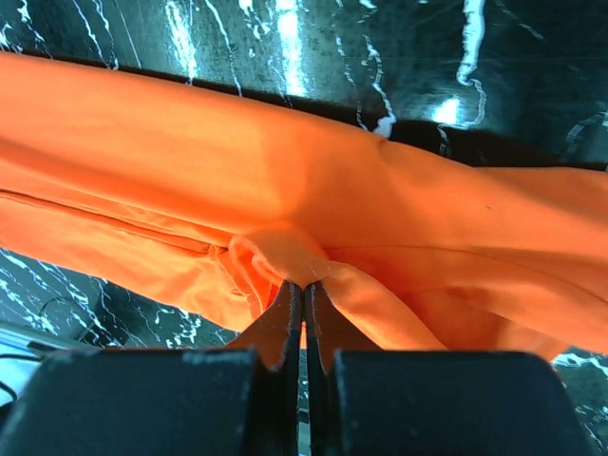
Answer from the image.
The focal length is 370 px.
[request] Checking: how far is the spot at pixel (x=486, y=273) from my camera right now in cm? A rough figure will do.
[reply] 19 centimetres.
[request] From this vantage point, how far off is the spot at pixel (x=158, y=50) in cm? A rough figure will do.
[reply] 19 centimetres.
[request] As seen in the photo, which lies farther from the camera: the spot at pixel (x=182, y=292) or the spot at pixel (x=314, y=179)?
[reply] The spot at pixel (x=182, y=292).
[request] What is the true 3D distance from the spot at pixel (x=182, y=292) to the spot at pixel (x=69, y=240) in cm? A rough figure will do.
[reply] 12 centimetres.
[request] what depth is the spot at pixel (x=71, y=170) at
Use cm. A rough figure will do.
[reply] 25 centimetres.
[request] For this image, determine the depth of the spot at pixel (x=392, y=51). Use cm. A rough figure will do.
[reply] 15 centimetres.
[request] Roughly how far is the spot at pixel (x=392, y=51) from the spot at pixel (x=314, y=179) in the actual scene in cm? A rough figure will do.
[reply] 7 centimetres.
